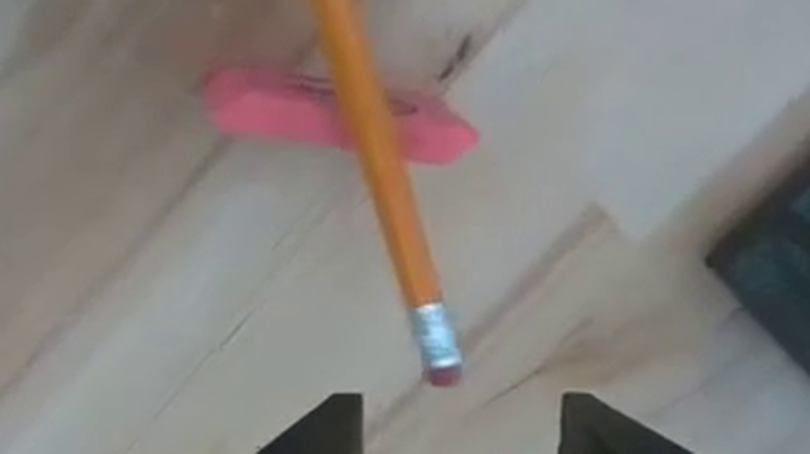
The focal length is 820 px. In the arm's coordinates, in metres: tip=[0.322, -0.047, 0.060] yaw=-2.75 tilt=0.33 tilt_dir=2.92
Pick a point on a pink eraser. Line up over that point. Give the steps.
Pink eraser: pixel (266, 102)
Spot straight below the gripper: (336, 186)
Error right in the picture ≈ -0.015 m
Error up in the picture ≈ 0.026 m
Picture right, in the arm's axes = (cos(yaw), sin(yaw)) = (cos(-2.75), sin(-2.75)) = (-0.924, -0.382)
Picture up, in the arm's axes = (-sin(yaw), cos(yaw)) = (0.382, -0.924)
Move = error right × picture right + error up × picture up = -0.015 × (-0.924, -0.382) + 0.026 × (0.382, -0.924) = (0.024, -0.018) m
Target = tip + move = (0.322, -0.047) + (0.024, -0.018) = (0.346, -0.065) m
Distance to move = √(0.024² + (-0.018)²) = 0.030 m
Lined up to begin with (within 0.02 m)? 0.030 ≥ 0.02, so no
